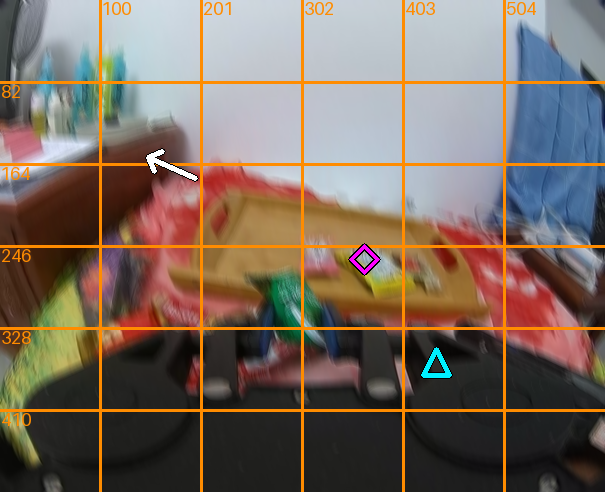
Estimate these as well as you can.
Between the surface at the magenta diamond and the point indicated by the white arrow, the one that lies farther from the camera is the point indicated by the white arrow.
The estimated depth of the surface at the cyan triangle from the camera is 67 mm.
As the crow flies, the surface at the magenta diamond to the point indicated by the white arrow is 475 mm.
